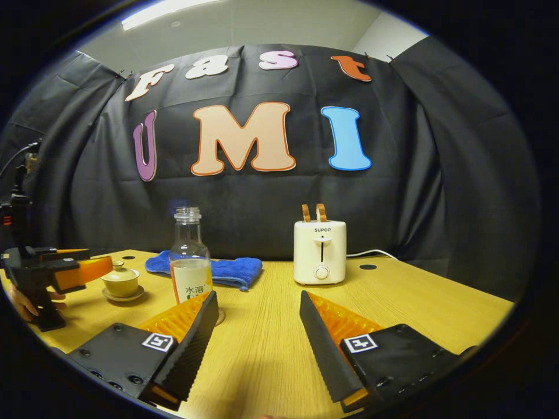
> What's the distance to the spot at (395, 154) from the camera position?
About 589 mm.
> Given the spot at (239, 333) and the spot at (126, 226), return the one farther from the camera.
The spot at (126, 226).
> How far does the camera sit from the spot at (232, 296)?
About 324 mm.
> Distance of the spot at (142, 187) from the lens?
About 578 mm.
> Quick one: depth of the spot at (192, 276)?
About 212 mm.
